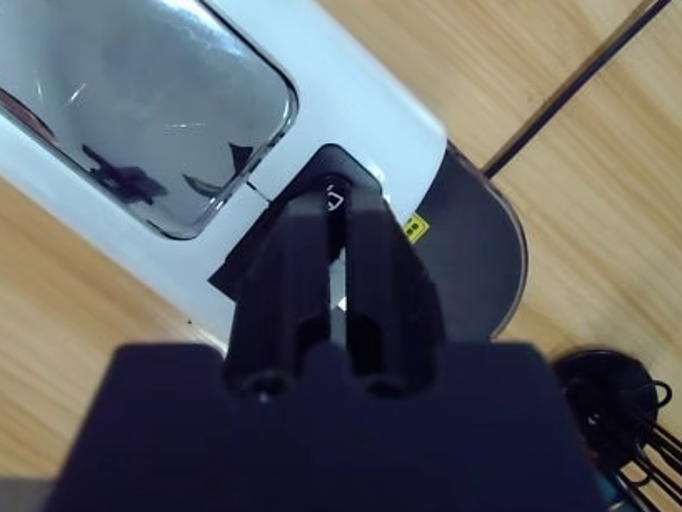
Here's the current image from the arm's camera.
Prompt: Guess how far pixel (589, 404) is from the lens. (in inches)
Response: 15.0 inches.

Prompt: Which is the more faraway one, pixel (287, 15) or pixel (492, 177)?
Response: Pixel (492, 177).

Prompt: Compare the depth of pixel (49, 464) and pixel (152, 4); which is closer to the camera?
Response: Pixel (152, 4).

